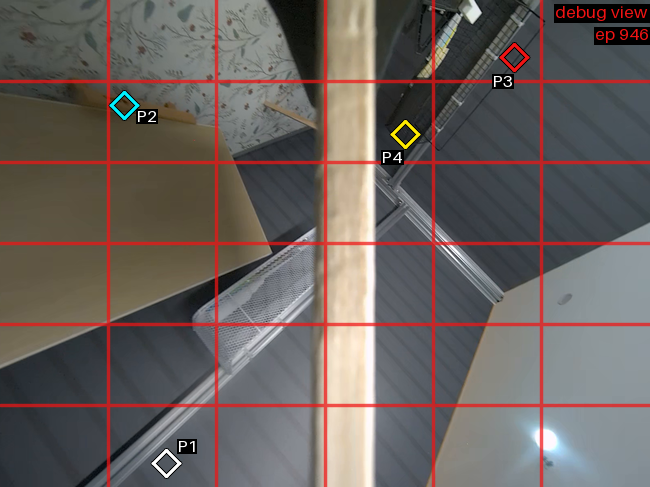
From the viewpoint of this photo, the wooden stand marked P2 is 47.1 centimetres away.
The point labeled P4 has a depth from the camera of 94.4 centimetres.
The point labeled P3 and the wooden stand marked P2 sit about 86.0 centimetres from each other.
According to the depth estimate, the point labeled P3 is 66.7 centimetres from the camera.
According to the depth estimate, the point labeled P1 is 48.2 centimetres from the camera.
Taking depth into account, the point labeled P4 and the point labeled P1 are 101.6 centimetres apart.
